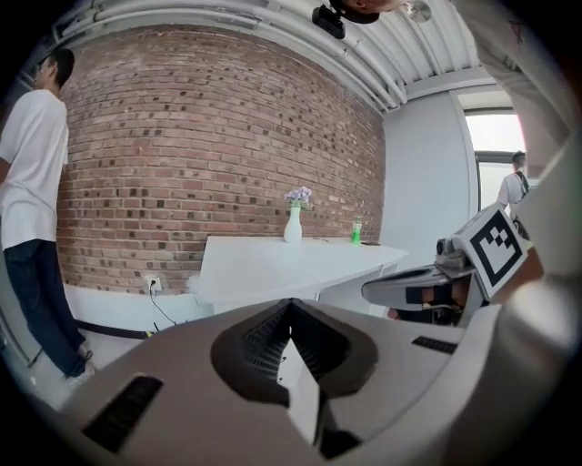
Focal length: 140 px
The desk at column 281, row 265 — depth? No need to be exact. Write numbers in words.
Forty-three centimetres.
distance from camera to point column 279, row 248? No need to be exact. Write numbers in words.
Sixty-four centimetres.
